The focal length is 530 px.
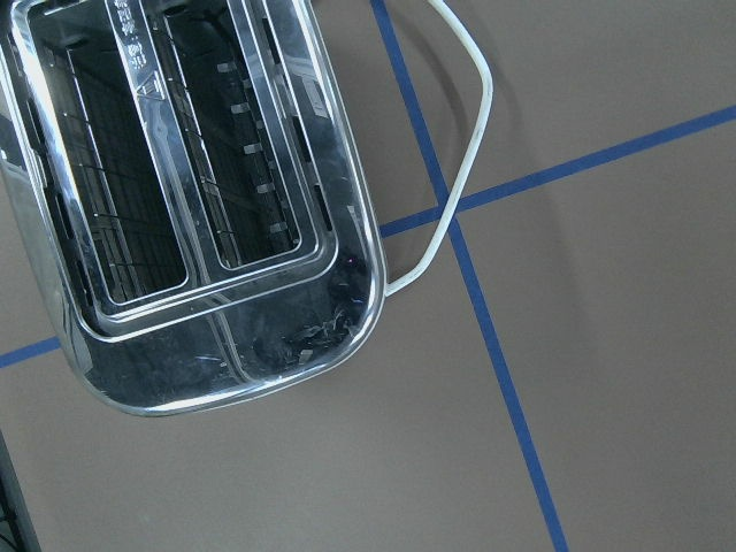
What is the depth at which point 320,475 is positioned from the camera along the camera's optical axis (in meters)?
0.418

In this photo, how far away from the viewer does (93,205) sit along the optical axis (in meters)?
0.249

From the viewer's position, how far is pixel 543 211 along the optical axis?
15.84 inches

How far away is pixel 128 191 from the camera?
11.28 inches

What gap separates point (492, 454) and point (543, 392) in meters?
0.061

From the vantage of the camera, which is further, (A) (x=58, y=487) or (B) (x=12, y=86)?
(A) (x=58, y=487)

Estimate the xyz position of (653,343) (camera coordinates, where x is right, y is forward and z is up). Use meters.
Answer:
(0.214, 0.400, -0.049)

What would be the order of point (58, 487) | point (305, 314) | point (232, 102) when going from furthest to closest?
point (58, 487) → point (232, 102) → point (305, 314)

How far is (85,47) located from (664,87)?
38.5 centimetres

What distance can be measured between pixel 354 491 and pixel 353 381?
0.086 m

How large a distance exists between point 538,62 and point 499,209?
0.114 metres

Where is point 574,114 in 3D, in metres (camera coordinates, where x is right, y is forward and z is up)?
(0.154, 0.399, 0.123)

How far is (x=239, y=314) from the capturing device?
0.230 m

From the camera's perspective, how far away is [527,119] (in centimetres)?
40.2

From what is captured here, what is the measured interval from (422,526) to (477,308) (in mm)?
174

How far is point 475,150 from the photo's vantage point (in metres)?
0.387

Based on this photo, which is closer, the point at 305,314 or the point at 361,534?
the point at 305,314

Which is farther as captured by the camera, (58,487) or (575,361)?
(58,487)

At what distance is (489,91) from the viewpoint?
1.243 ft

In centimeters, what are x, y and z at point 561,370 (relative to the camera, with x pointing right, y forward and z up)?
(14.7, 40.4, -7.0)

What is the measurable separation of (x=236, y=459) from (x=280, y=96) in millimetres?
300

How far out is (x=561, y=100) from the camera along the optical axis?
400mm

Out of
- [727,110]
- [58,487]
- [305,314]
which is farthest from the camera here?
[58,487]
